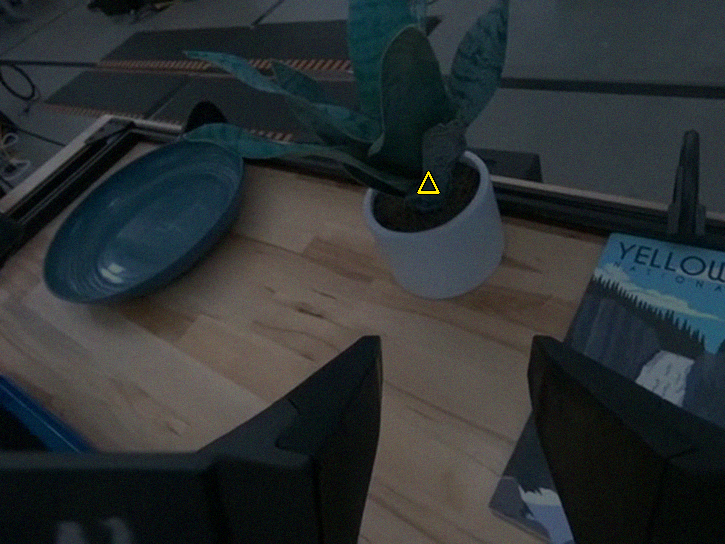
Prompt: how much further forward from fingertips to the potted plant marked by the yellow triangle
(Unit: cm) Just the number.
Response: 22.0

